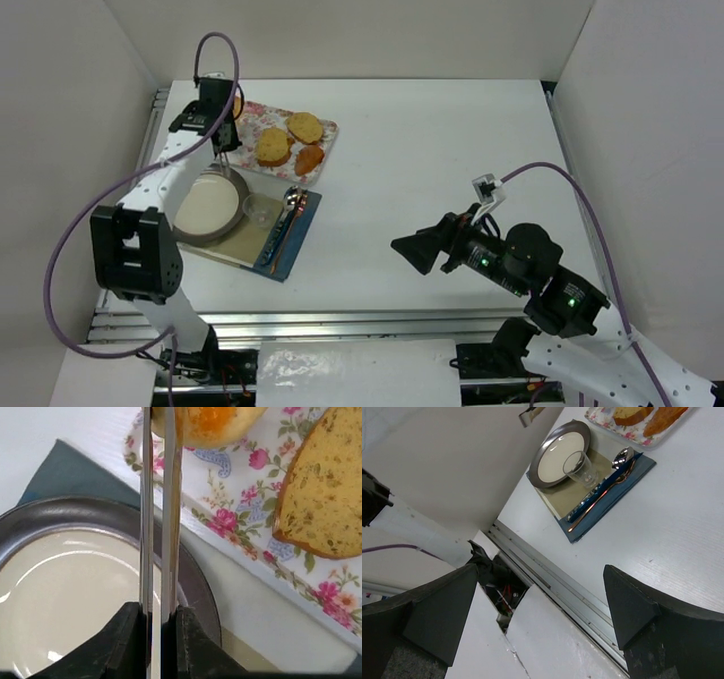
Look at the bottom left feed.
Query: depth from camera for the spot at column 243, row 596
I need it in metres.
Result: Estimated at 0.293 metres.
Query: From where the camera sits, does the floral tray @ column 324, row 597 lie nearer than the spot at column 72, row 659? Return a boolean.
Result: false
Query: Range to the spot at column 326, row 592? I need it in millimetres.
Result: 287 millimetres.
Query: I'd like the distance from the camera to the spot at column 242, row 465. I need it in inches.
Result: That's 11.5 inches.
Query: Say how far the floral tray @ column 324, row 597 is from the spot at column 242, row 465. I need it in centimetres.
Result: Somewhere around 12.0 centimetres.
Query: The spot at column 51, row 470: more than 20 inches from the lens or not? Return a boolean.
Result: false
